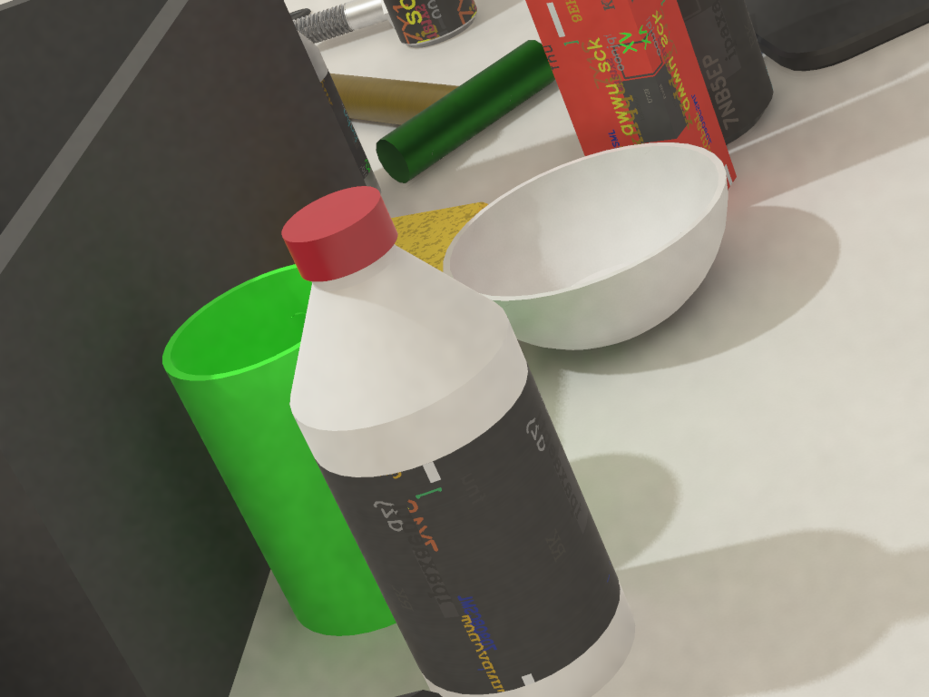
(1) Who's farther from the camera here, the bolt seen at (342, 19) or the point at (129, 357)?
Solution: bolt seen at (342, 19)
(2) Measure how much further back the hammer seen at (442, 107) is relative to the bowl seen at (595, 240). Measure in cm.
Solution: 18.1
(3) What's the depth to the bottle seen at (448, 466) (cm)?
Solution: 51.8
